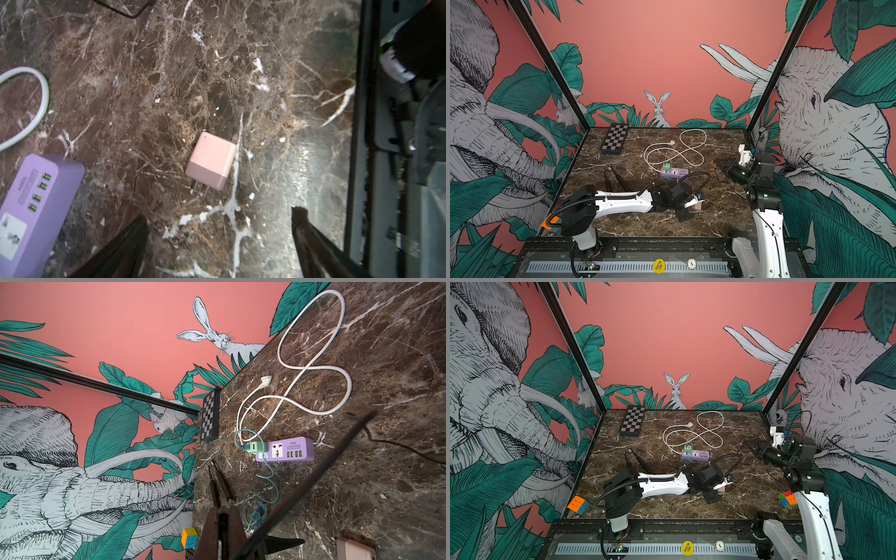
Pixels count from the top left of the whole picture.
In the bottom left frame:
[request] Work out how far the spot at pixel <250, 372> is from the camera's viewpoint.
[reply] ~24.8 inches
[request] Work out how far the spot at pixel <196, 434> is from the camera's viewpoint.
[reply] ~41.2 inches
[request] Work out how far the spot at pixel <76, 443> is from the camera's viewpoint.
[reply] ~27.7 inches
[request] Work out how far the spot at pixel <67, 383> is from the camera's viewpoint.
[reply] ~29.6 inches
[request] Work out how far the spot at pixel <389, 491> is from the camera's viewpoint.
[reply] ~9.8 inches
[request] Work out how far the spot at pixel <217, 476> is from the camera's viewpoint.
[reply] ~25.7 inches
